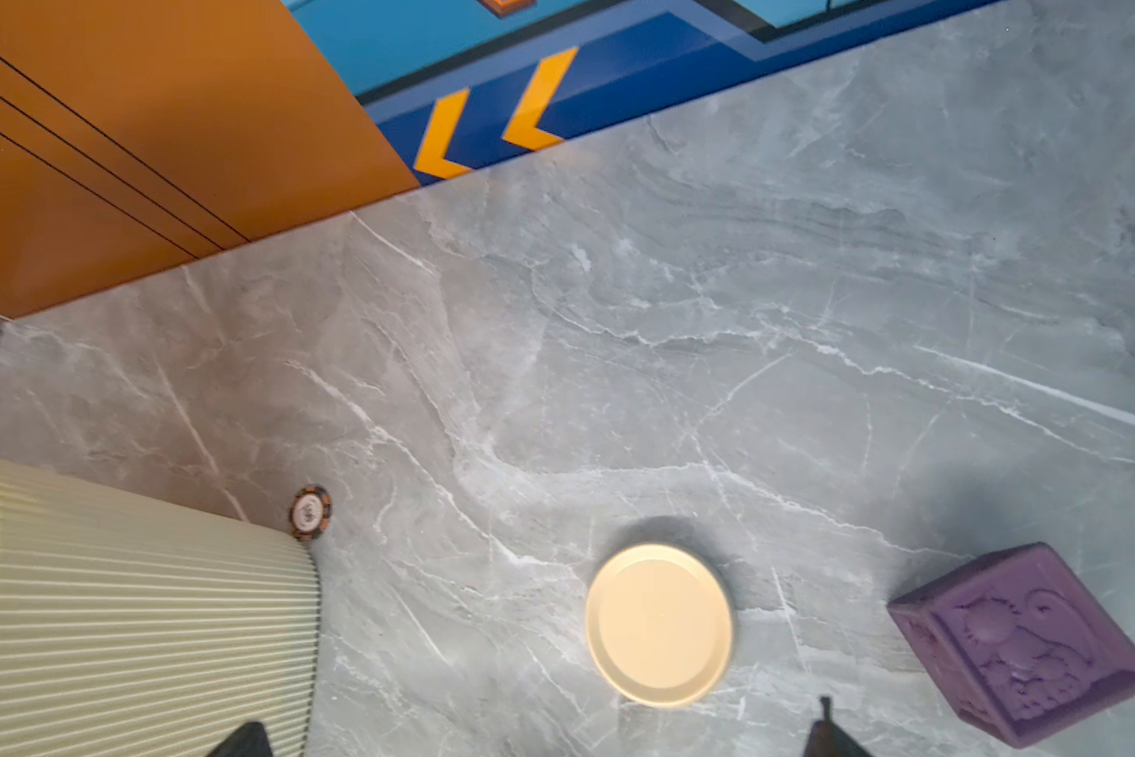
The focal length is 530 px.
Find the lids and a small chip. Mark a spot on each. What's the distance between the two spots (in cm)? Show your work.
Lids: at (659, 624), depth ≈ 29.1 cm
Small chip: at (310, 512), depth ≈ 41.5 cm
Offset in the image plane ≈ 24.7 cm
Depth offset = 41.5 - 29.1 = 12.4 cm
Distance = √(offset in the image plane² + depth offset²) = √(24.7² + 12.4²) = 27.6 cm
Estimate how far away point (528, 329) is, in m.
0.386
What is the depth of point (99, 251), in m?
0.557
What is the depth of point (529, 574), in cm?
34.3
